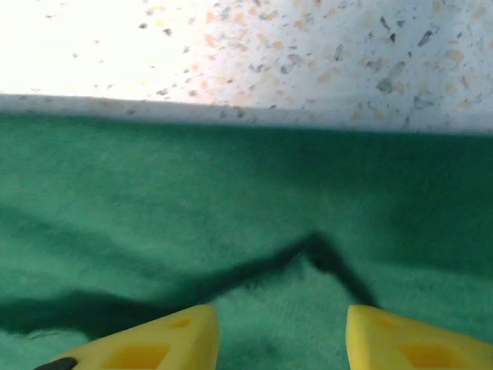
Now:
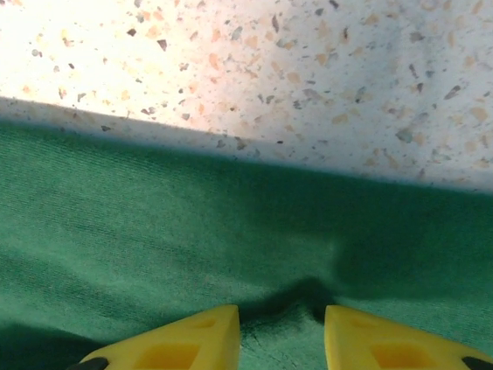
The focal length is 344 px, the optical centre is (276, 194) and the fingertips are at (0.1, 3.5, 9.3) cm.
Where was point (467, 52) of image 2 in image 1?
out of view
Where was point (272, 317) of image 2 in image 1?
[278, 269]
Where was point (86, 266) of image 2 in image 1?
[122, 233]
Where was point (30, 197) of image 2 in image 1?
[75, 174]
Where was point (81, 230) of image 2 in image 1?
[116, 200]
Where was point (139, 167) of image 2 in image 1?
[155, 139]
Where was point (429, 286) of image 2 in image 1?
[426, 232]
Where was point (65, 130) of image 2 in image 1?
[100, 117]
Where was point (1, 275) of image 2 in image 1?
[61, 246]
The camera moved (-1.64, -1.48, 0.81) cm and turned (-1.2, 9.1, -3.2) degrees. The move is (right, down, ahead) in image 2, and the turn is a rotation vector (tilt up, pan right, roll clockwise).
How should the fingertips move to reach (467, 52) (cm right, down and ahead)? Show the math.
In image 1: out of view, so can't triangulate
Depth ≈ 7.7 cm
Right of the camera = (x - centre x) · depth / focal length = (467 - 276) · 7.7 / 344 = 4.3 cm
Down from the camera = (y - centre y) · depth / focal length = (52 - 194) · 7.7 / 344 = -3.2 cm
Offset = (right, down, depth) - fingertips = (4.3, -3.2, 7.7) - (0.1, 3.5, 9.3) = (4.2, -6.7, -1.6) cm
Between the fingers? no
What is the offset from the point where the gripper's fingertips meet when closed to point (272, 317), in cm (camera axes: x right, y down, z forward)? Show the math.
In image 1: (278, 269)
Lens distortion: small
With the camera's turn undone = (278, 269) rotated by (1.2, -9.1, 3.2) degrees = (219, 261)
Disparity in y = 261 - 317 = -56 px
Pixels from centre = 261 - 194 = 67 px
Depth = (focal length · move down - pixels from centre · move ahead) / disparity = (344 · (-1.48) - 67 · 0.81) / (-56) = (-509.12 - 54.27) / (-56) = -563.39 / (-56) = 10.1 cm
Right of the camera = (x - centre x) · depth / focal length = (272 - 276) · 10.1 / 344 = -0.1 cm
Down from the camera = (y - centre y) · depth / focal length = (317 - 194) · 10.1 / 344 = 3.6 cm
Offset = (right, down, depth) - fingertips = (-0.1, 3.6, 10.1) - (0.1, 3.5, 9.3) = (-0.2, 0.1, 0.8) cm
Between the fingers? maybe
